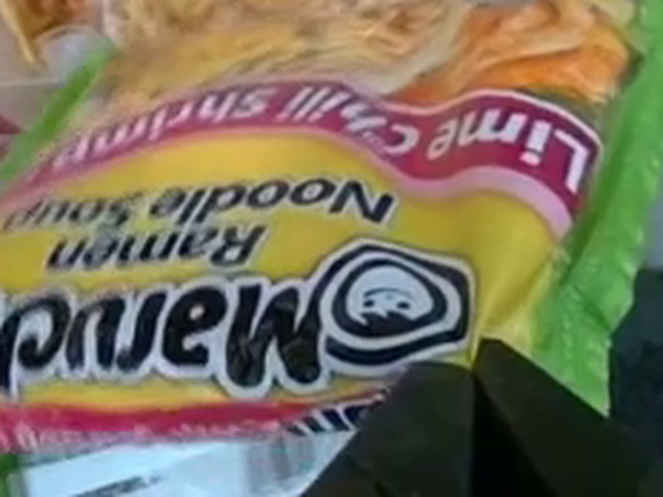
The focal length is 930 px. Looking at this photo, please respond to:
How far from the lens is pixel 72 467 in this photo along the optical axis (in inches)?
7.59

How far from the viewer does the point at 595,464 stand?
72 mm

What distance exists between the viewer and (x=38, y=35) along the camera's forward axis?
269 millimetres

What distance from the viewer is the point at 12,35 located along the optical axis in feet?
0.962

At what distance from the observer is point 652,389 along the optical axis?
0.649 m

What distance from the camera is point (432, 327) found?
0.439 feet

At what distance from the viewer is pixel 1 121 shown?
0.224 metres

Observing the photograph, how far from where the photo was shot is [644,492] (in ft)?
0.220
